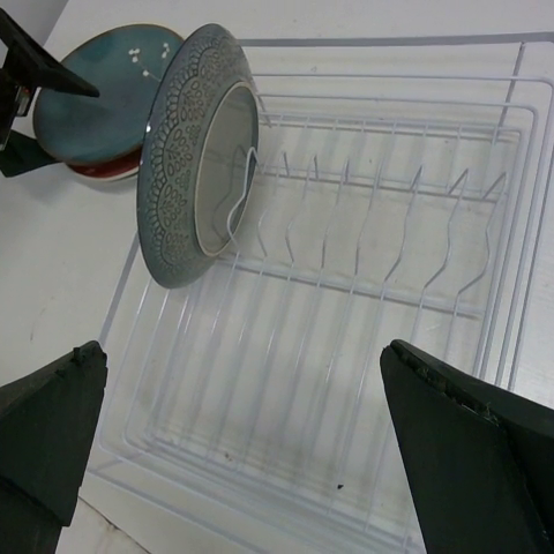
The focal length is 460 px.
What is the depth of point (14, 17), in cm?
71.5
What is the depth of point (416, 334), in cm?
39.8
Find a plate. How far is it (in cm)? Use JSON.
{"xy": [202, 126], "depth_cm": 30.9}
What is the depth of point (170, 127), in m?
0.287
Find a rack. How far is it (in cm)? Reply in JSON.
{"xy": [392, 219], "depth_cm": 43.3}
